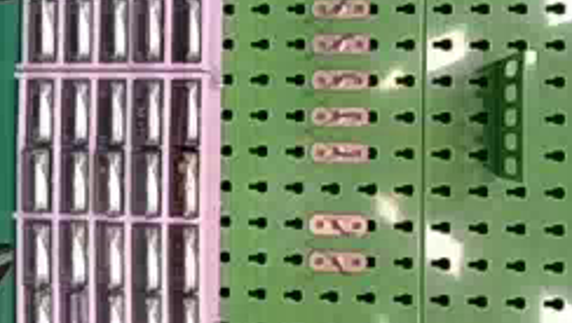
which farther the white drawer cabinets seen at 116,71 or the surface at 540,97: The surface at 540,97
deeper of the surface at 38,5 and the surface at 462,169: The surface at 462,169
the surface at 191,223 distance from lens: 56.1 cm
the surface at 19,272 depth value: 56.1 cm
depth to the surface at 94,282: 55.9 cm
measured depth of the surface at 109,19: 55.1 cm
